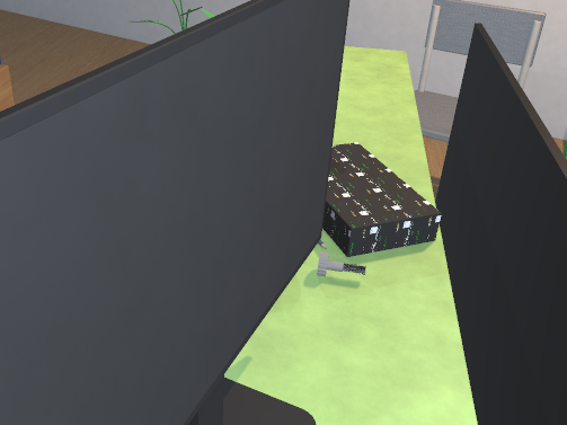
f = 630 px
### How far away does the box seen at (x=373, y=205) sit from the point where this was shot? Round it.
Approx. 43 inches.

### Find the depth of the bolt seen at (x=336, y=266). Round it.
Approx. 39 inches.

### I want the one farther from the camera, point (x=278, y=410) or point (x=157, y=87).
Point (x=278, y=410).

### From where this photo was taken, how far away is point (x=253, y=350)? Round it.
Approx. 34 inches.

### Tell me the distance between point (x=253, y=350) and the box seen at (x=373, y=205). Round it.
Approx. 14 inches.

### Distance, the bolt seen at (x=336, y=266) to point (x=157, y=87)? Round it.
Approx. 26 inches.

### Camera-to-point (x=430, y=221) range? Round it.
Approx. 43 inches.

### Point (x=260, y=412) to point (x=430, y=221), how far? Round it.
Approx. 19 inches.

